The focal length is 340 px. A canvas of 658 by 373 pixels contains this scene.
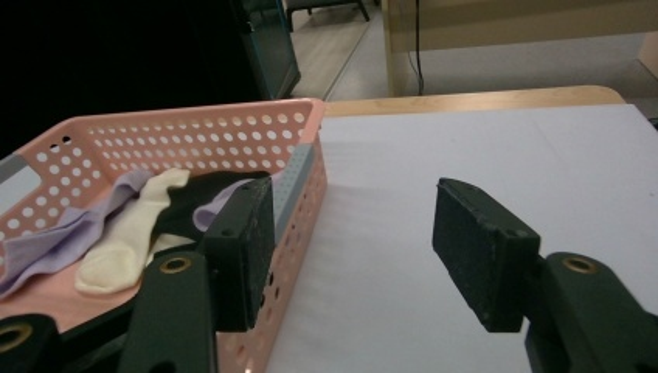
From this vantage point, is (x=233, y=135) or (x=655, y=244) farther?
(x=233, y=135)

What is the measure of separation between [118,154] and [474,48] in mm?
2263

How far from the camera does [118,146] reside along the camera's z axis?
359 mm

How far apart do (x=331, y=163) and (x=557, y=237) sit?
20.1cm

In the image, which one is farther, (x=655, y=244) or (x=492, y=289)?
(x=655, y=244)

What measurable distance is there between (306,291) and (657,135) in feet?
1.042

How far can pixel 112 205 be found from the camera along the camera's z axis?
12.12 inches

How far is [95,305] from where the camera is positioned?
264 mm

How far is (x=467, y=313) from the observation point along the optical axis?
20.2cm

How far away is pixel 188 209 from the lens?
0.287 metres

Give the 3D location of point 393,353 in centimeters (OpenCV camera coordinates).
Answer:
(3.7, 9.6, 19.3)

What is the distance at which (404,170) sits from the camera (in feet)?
1.031

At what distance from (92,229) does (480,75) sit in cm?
197.7

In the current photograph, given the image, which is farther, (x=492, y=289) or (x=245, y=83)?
(x=245, y=83)

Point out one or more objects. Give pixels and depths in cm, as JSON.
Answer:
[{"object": "white sock", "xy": [128, 237], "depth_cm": 29.1}]

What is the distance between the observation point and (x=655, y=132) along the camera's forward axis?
286mm

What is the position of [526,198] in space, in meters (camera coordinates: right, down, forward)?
(0.153, 0.009, 0.259)

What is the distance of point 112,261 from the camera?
278 mm
